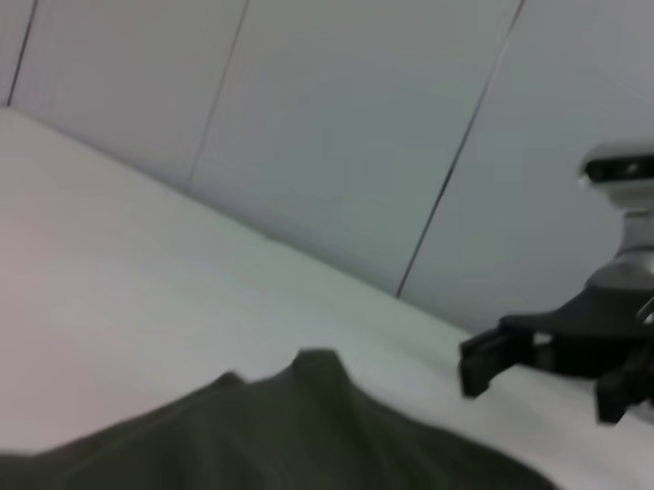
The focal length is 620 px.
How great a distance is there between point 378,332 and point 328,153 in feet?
1.123

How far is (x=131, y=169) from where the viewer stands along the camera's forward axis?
3.350 ft

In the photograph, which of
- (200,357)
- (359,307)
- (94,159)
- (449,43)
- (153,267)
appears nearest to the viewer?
(200,357)

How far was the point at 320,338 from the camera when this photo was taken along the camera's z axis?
59.2cm

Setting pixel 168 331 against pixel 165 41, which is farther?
pixel 165 41

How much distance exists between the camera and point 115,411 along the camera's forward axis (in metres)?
0.355

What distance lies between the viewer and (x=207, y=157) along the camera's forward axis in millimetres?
1005

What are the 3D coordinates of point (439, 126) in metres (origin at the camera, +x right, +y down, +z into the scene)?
(0.165, -0.170, 0.861)

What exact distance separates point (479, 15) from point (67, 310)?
65.1cm

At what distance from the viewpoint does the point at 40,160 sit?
2.793ft

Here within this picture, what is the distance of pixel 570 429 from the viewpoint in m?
0.624

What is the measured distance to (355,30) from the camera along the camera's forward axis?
89.8 centimetres

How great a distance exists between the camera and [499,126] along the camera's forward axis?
83.1 cm

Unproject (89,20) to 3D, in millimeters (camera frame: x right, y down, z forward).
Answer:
(-392, -389, 1068)

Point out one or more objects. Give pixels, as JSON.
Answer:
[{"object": "shirt", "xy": [308, 433]}]

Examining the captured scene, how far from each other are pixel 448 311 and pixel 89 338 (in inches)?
22.10

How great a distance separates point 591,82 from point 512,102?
0.313 feet

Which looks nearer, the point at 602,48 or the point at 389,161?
the point at 602,48
